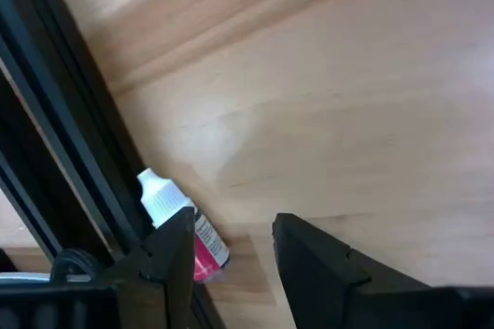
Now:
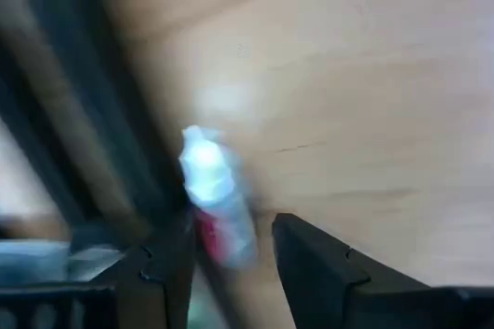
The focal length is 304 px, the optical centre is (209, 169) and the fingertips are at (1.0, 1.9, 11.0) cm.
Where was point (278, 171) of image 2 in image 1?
[235, 204]
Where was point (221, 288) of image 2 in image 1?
[199, 305]
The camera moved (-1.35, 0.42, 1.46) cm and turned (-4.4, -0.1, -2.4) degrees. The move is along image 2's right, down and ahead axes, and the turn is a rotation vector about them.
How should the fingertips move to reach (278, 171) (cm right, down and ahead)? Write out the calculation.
Same point in image 1: (235, 204)
Lens distortion: small
With the camera's turn undone = (235, 204) rotated by (4.4, 0.1, 2.4) degrees = (234, 182)
Disparity in x = 234 - 278 = -44 px
Pixels from centre = 234 - 209 = 25 px
Depth = (focal length · move right - pixels from centre · move ahead) / disparity = (304 · (-1.35) - 25 · 1.46) / (-44) = (-410.4 - 36.5) / (-44) = -446.9 / (-44) = 10.2 cm
Right of the camera = (x - centre x) · depth / focal length = (278 - 209) · 10.2 / 304 = 2.3 cm
Down from the camera = (y - centre y) · depth / focal length = (171 - 169) · 10.2 / 304 = 0.1 cm
From the fingertips = (right, down, depth) - fingertips = (2.3, 0.1, 10.2) - (1.0, 1.9, 11.0) = (1.3, -1.8, -0.8) cm
Between the fingers? no
